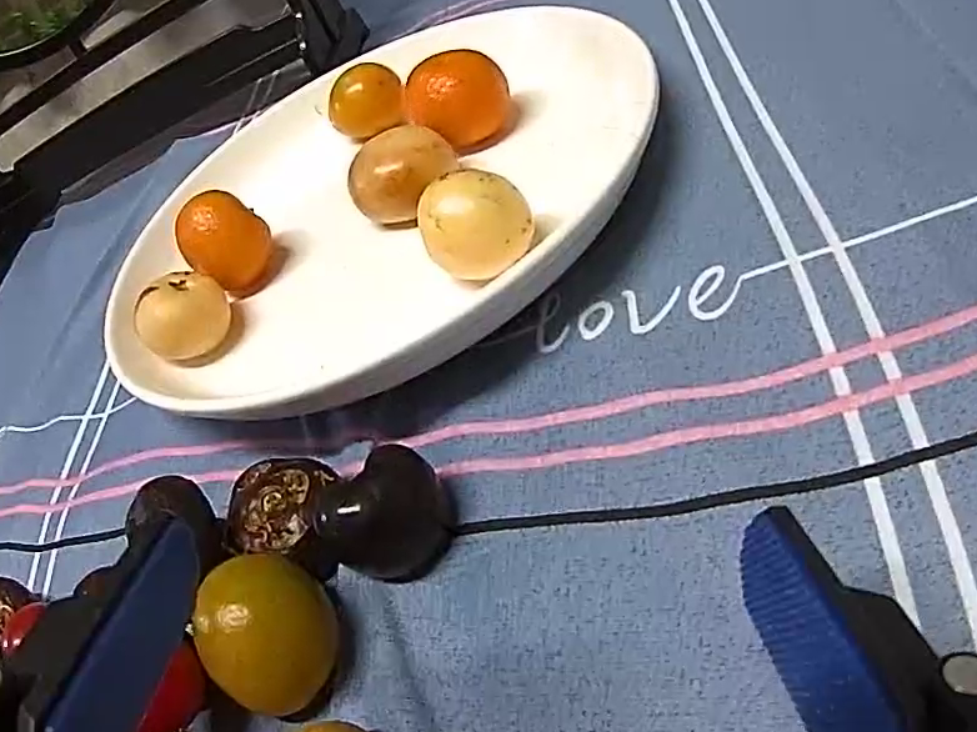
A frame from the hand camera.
Prompt: From the camera's view, would pushing the orange at (460, 96) on its left side make it slide toward the yellow-green fruit at (266, 627)?
Response: no

Prompt: Left or right: which direction should I push the yellow-green fruit at (266, 627) to widen its gap from the photo's centre line?
Response: left

Prompt: Suppose a radar at the camera lens pinged once. Would the echo off the dark fruit at (384, 520) arrive after the echo off the orange at (460, 96)?
Response: no

Prompt: Advising a photographer using on-camera flash on two matching objects: which risks being underexposed, the dark fruit at (384, 520) or the orange at (460, 96)?
Response: the orange

